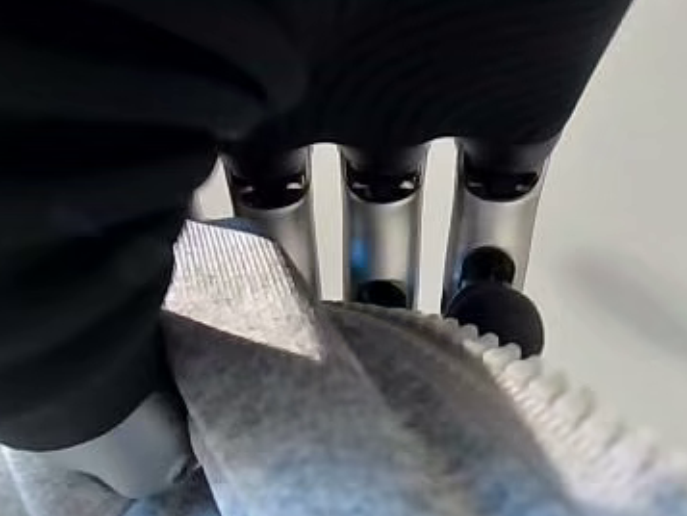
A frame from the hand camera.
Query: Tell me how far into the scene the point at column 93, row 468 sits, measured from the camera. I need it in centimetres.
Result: 10.1 centimetres
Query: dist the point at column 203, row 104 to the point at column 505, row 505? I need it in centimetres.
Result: 6.7 centimetres
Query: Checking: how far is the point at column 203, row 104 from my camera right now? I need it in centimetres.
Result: 6.8 centimetres
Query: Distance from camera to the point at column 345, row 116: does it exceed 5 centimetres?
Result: yes
